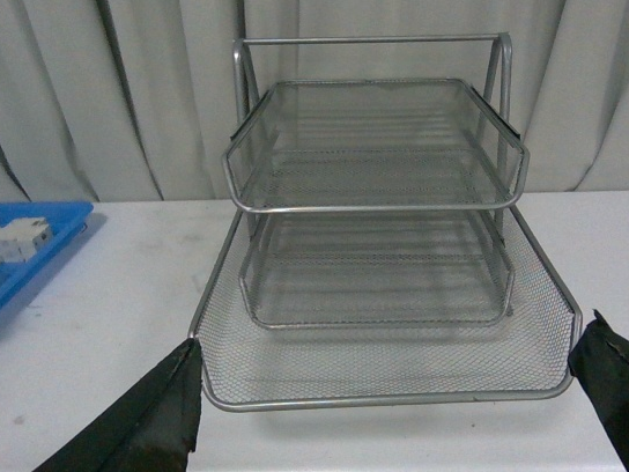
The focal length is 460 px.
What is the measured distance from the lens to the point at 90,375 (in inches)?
17.62

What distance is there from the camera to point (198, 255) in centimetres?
61.0

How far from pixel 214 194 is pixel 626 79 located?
61.3cm

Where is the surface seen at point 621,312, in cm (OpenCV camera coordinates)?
(32.9, 8.3, 47.6)

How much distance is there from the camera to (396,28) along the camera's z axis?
0.589m

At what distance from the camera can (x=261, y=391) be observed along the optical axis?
303mm

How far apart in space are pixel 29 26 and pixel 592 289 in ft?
2.519

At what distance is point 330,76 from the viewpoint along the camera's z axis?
62.7 centimetres

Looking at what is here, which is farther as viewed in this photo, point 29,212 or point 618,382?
point 29,212

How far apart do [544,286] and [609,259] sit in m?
0.310

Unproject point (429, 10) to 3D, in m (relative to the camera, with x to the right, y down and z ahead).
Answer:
(0.146, -0.285, 0.575)

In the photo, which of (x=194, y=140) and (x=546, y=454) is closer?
(x=546, y=454)

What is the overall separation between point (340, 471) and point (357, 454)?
19 millimetres

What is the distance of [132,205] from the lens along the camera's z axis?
2.404 feet

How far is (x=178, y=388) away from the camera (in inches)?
3.40

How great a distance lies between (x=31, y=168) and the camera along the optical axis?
2.349 ft

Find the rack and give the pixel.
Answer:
(374, 203)

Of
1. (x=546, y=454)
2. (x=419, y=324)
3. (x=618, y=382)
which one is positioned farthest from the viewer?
(x=419, y=324)
